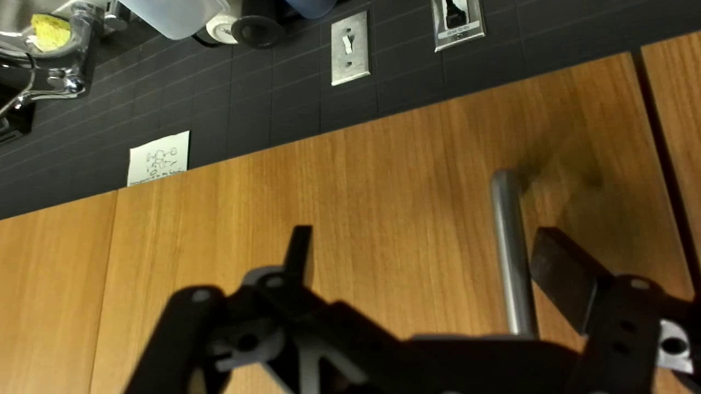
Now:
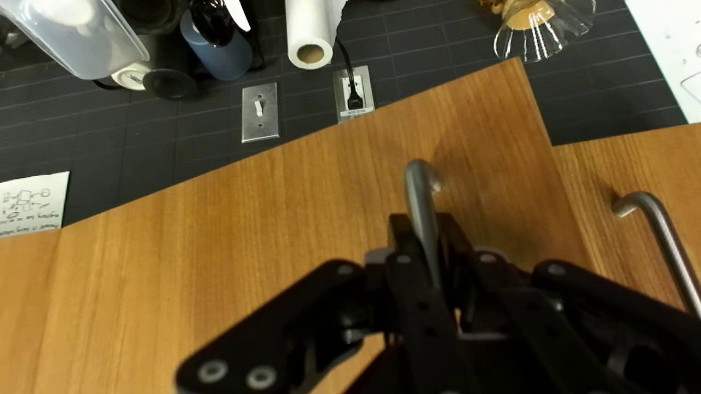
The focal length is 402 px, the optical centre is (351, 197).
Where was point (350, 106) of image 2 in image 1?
[450, 24]
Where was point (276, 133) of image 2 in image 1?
[366, 70]
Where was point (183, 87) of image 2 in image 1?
[270, 33]
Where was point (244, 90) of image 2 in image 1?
[333, 25]
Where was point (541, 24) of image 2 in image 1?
out of view
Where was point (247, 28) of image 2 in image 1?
out of view
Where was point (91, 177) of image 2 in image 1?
[205, 135]
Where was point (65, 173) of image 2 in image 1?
[187, 132]
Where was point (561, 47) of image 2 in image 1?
out of view
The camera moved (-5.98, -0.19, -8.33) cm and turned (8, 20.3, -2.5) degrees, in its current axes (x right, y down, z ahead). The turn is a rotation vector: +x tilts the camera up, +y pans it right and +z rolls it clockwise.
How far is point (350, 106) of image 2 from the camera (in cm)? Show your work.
Match in image 1: (450, 24)
Lens distortion: small
With the camera's turn undone = (450, 24) rotated by (-8, -20.3, 2.5) degrees = (310, 92)
Shift in x = 310 - 350 = -40 px
Pixels from centre = 310 - 351 = -41 px
Depth = (focal length * move right - pixels from centre * move ahead) / shift = (402 * (-5.98) - (-41) * (-8.33)) / (-40) = (-2403.96 - 341.53) / (-40) = -2745.49 / (-40) = 68.6 cm
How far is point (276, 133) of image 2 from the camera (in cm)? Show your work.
Match in image 1: (366, 70)
Lens distortion: small
With the camera's turn undone = (366, 70) rotated by (-8, -20.3, 2.5) degrees = (226, 123)
Shift in x = 226 - 276 = -50 px
Pixels from centre = 226 - 351 = -125 px
Depth = (focal length * move right - pixels from centre * move ahead) / shift = (402 * (-5.98) - (-125) * (-8.33)) / (-50) = (-2403.96 - 1041.25) / (-50) = -3445.21 / (-50) = 68.9 cm
